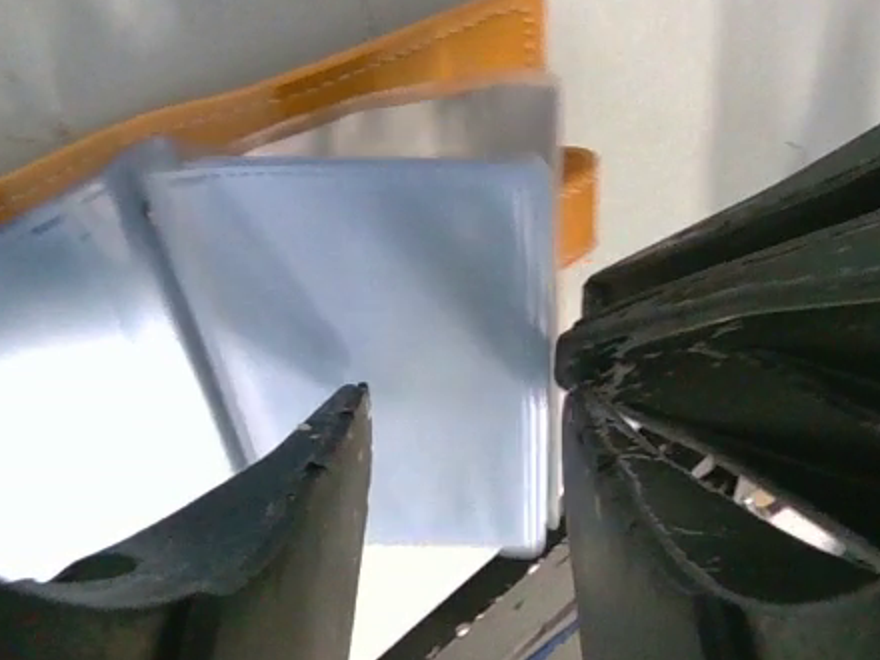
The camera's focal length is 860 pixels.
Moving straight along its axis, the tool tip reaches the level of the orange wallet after six centimetres.
